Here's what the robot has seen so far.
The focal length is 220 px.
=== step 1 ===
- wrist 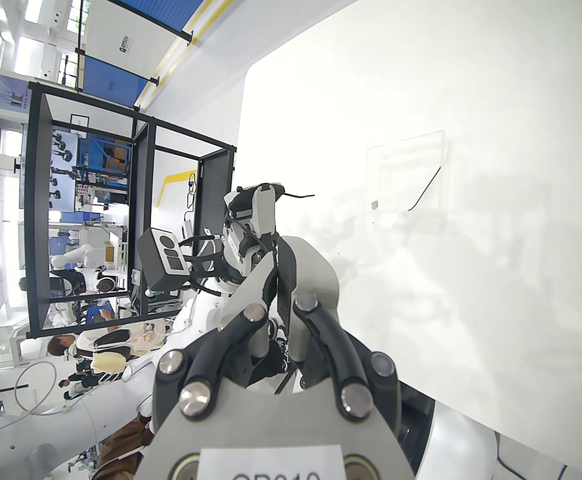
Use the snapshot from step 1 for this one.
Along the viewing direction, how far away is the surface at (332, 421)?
Roughly 0.055 meters.
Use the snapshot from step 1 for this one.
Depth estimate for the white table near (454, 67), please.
Roughly 0.255 meters.
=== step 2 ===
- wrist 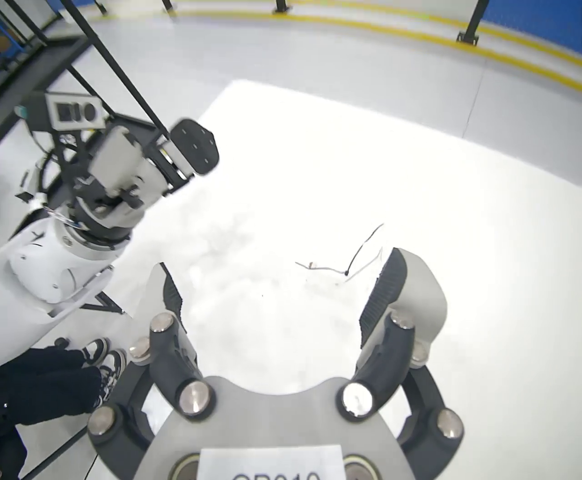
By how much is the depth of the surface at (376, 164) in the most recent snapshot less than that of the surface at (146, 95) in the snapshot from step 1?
4.002 meters.
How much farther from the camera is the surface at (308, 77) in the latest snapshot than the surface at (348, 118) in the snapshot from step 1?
1.154 meters.
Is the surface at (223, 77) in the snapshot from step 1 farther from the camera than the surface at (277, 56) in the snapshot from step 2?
Yes.
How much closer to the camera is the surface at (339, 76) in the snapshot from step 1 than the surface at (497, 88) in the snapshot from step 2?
0.784 meters.
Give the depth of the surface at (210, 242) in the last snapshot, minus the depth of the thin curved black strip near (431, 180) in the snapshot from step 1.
0.129 meters.
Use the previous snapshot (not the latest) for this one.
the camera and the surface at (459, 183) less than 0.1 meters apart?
No.
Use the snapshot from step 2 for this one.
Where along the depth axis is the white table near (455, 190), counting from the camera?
Roughly 0.368 meters.
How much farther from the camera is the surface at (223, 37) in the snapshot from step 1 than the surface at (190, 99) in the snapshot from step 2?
0.694 meters.
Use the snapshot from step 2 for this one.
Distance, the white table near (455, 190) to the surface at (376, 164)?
Roughly 0.146 meters.
